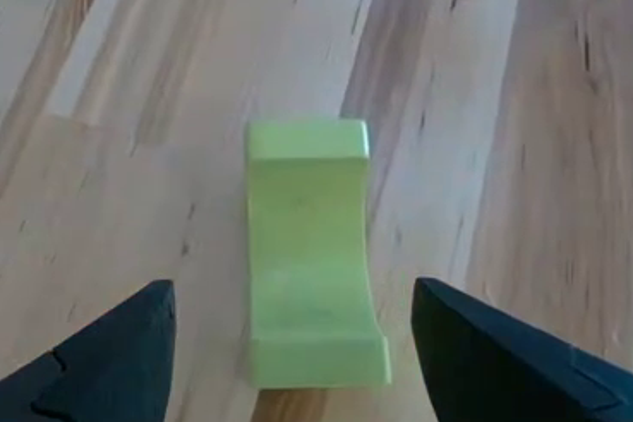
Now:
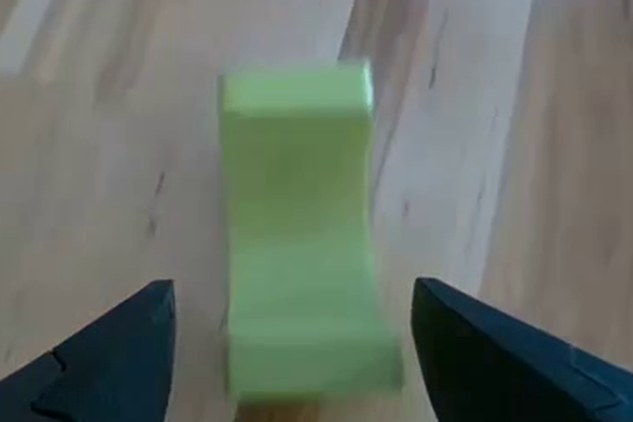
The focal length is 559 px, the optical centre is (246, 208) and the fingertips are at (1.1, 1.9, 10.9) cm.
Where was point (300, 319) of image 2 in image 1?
[310, 326]
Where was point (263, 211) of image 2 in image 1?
[279, 238]
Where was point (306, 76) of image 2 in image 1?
[315, 130]
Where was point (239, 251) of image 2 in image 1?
[258, 271]
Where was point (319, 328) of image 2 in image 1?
[325, 334]
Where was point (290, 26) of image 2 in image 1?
[301, 78]
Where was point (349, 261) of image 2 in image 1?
[347, 279]
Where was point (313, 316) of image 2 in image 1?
[320, 324]
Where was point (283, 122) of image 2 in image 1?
[297, 167]
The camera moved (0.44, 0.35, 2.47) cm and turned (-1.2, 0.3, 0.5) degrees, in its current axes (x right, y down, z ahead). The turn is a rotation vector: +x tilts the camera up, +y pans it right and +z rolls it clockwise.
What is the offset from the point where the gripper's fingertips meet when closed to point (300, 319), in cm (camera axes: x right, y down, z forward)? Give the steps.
In image 1: (310, 326)
Lens distortion: small
With the camera's turn undone = (310, 326) rotated by (1.2, -0.3, -0.5) degrees = (308, 313)
Disparity in x = 308 − 300 = 8 px, too small to triangulate
Estimated depth ≈ 10.0 cm
Right of the camera = (x − centre x) × depth ÷ focal length = (300 − 246) × 10.0 ÷ 559 = 1.0 cm
Down from the camera = (y − centre y) × depth ÷ focal length = (319 − 208) × 10.0 ÷ 559 = 2.0 cm
Offset = (right, down, depth) − fingertips = (1.0, 2.0, 10.0) − (1.1, 1.9, 10.9) = (-0.1, 0.1, -0.9) cm
Between the fingers? yes
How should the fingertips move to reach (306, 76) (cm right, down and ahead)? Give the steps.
In image 1: (315, 130)
Lens distortion: small
With the camera's turn undone = (315, 130) rotated by (1.2, -0.3, -0.5) degrees = (312, 117)
Disparity in y = 117 − 76 = 41 px
Pixels from centre = 117 − 208 = -91 px
Depth = (focal length × move down − pixels from centre × move ahead) ÷ disparity = (559 × 0.35 − (-91) × 2.47) ÷ 41 = (195.65 − (-224.77)) ÷ 41 = 420.42 ÷ 41 = 10.3 cm
Right of the camera = (x − centre x) × depth ÷ focal length = (306 − 246) × 10.3 ÷ 559 = 1.1 cm
Down from the camera = (y − centre y) × depth ÷ focal length = (76 − 208) × 10.3 ÷ 559 = -2.4 cm
Offset = (right, down, depth) − fingertips = (1.1, -2.4, 10.3) − (1.1, 1.9, 10.9) = (0.0, -4.3, -0.6) cm
Between the fingers? no
